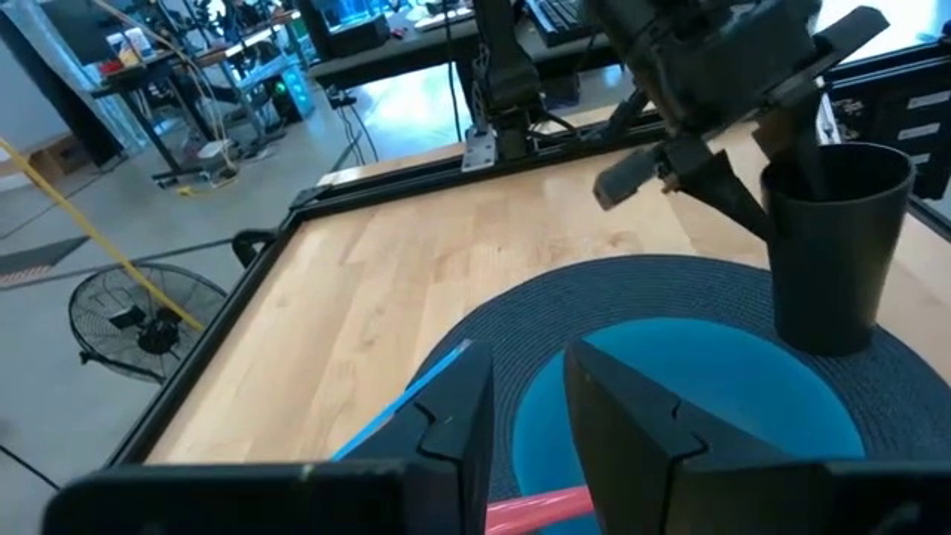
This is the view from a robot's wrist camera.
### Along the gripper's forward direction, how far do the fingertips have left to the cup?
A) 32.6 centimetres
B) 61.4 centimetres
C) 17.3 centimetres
C)

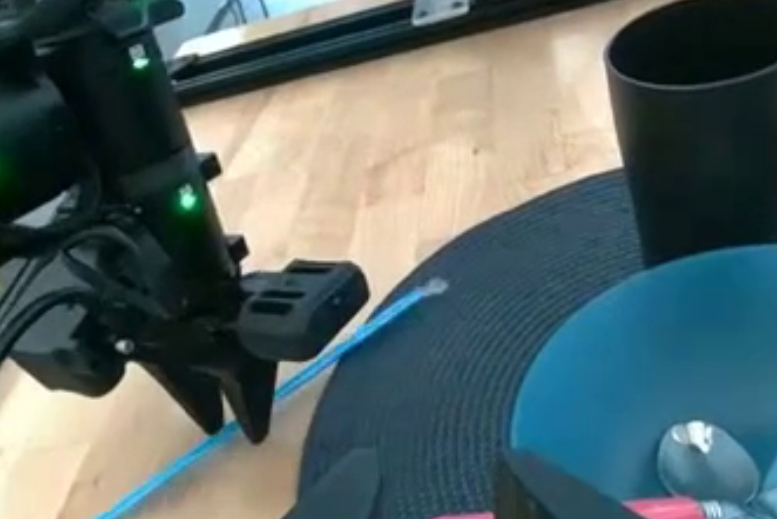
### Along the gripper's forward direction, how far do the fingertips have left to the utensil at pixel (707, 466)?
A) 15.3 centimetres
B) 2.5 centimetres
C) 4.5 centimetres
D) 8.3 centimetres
A)

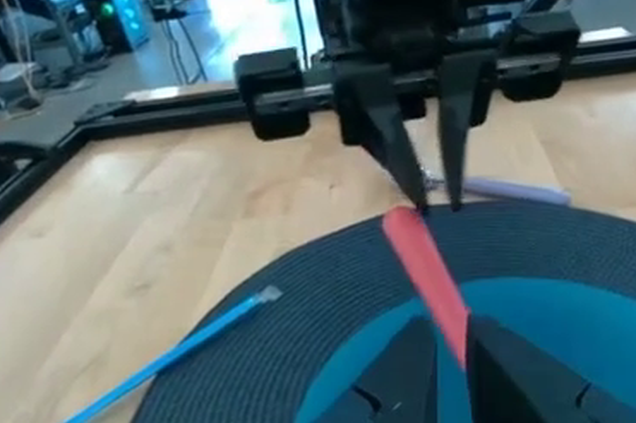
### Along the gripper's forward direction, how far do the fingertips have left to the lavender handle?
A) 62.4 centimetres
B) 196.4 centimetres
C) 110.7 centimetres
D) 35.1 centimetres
D)

